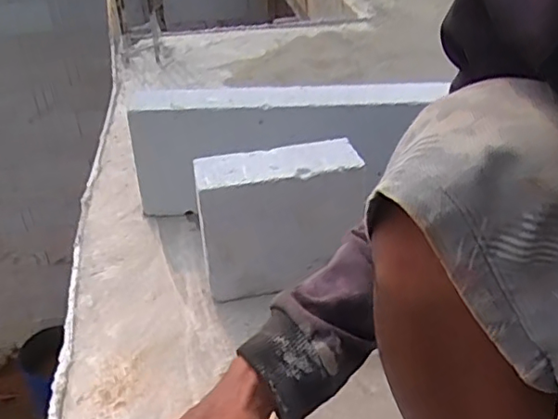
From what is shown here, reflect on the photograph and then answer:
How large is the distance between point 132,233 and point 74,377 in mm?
290

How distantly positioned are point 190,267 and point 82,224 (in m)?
0.212

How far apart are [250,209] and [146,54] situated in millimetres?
927

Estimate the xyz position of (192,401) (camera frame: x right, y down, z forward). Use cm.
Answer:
(-10.4, 23.2, 69.5)

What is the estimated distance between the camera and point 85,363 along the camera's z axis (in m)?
0.732

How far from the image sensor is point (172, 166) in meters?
0.902

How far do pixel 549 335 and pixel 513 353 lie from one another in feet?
0.081

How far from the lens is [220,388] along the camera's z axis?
0.387m

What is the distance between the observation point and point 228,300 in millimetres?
816

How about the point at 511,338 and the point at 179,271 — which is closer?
the point at 511,338

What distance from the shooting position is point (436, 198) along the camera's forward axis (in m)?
0.224

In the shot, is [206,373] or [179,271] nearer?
[206,373]

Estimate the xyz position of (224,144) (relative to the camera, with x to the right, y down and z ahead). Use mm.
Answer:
(-83, -100, 884)

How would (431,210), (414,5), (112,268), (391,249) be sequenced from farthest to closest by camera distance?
1. (414,5)
2. (112,268)
3. (391,249)
4. (431,210)

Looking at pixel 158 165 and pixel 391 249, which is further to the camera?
pixel 158 165

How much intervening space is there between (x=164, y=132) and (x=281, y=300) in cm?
52.5

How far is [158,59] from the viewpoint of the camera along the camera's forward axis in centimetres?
150.7

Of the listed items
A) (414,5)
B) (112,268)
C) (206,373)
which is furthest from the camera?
(414,5)

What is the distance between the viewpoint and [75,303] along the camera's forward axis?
815mm

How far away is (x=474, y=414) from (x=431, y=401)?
2.5 cm

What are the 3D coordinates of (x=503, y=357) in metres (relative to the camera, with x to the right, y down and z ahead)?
(0.107, 0.071, 0.275)

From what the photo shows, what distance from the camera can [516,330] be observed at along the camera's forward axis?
263 mm

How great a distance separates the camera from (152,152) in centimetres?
87.9
